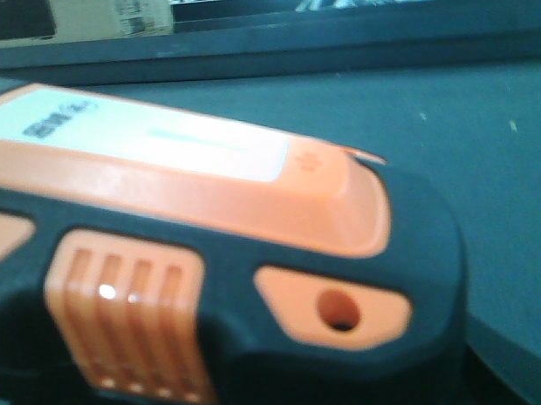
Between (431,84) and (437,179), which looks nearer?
(437,179)

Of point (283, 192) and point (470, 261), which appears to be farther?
point (470, 261)

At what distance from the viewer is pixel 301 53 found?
670 millimetres

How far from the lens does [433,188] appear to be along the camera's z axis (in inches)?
3.08

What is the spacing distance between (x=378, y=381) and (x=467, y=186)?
35.2 cm

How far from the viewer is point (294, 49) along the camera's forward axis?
668 millimetres

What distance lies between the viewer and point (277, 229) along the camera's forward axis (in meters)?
0.068

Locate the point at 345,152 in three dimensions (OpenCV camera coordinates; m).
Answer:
(0.015, -0.010, 0.085)

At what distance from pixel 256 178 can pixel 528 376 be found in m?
0.055

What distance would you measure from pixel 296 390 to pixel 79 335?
31 millimetres

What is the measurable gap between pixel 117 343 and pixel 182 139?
0.133 ft

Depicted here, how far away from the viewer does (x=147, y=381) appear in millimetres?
68

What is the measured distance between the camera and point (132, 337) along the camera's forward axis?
63 mm

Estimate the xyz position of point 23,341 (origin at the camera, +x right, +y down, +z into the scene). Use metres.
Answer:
(-0.034, 0.019, 0.061)

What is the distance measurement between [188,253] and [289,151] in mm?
32

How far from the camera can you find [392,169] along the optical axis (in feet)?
0.276

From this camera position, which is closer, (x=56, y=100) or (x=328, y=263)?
(x=328, y=263)

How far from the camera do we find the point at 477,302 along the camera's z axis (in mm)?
270

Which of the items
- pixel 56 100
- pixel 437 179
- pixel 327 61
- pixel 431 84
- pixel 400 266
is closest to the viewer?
pixel 400 266

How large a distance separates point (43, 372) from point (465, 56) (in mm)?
699

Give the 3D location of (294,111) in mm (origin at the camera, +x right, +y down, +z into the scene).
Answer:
(30, -115, 539)

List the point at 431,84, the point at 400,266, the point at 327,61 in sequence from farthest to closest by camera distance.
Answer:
the point at 327,61, the point at 431,84, the point at 400,266

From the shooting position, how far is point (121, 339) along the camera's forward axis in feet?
0.208
